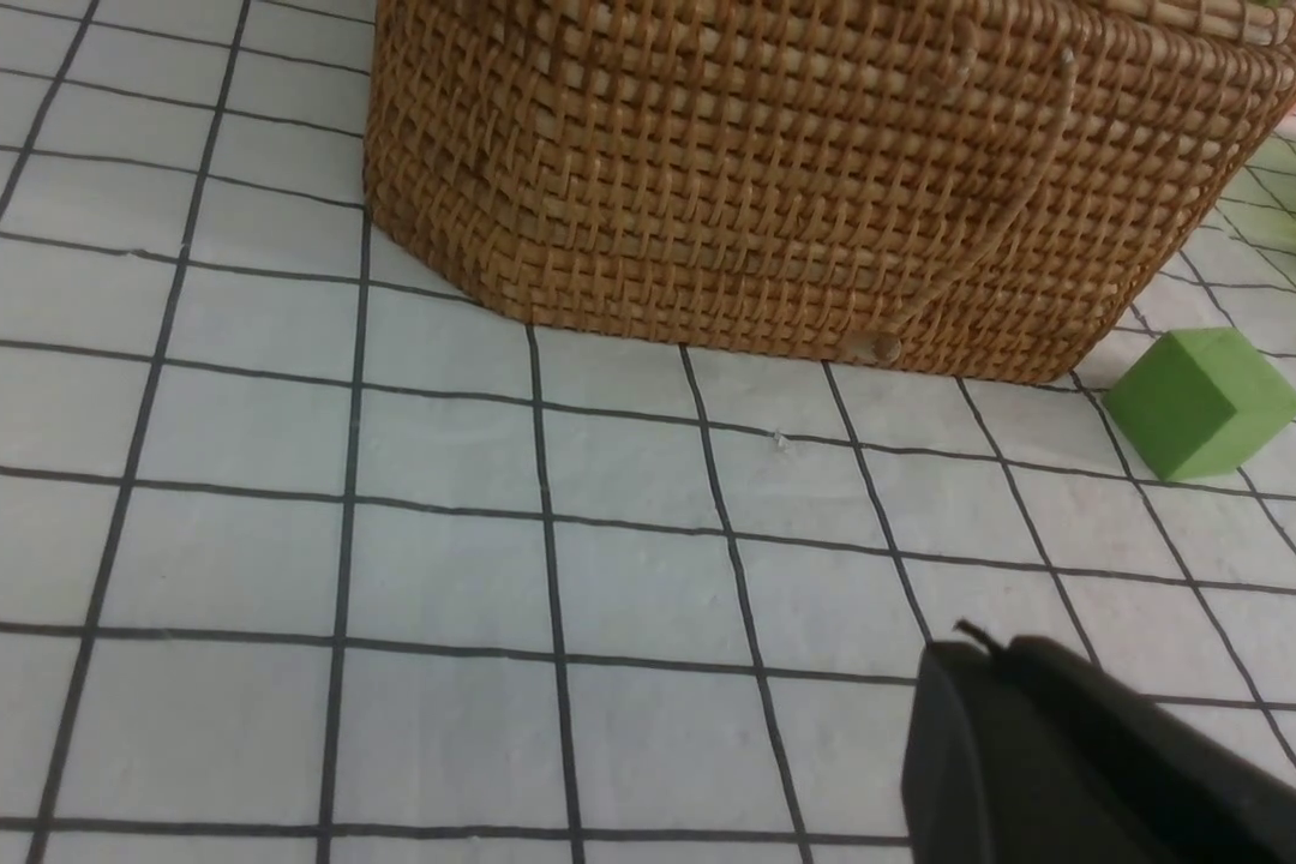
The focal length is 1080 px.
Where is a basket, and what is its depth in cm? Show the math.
Position in the image: (893, 184)
Edge pixels: (366, 191), (1219, 191)
Span in the image = 1219 - 366 = 853 px
Physical span ≈ 24.2 cm
Distance from the camera = focal length × physical span / span in the image = 1080 × 24.2 / 853 = 30.6 cm
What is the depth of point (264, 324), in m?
0.299
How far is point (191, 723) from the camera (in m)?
0.214
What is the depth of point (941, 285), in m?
0.308
